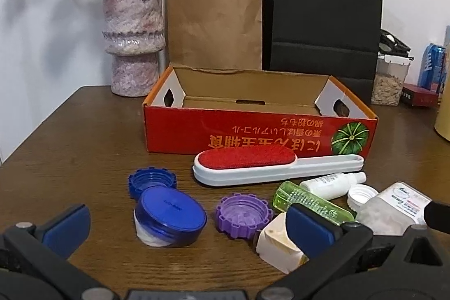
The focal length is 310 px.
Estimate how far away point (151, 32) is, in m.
0.592
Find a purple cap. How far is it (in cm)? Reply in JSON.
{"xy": [242, 215], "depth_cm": 28.5}
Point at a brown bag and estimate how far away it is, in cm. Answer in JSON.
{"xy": [214, 10], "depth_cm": 61.5}
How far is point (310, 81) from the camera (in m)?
0.587
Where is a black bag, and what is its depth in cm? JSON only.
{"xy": [321, 18], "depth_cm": 56.2}
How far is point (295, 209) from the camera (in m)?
0.129
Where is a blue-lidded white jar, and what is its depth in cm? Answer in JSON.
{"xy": [168, 217], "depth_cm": 26.1}
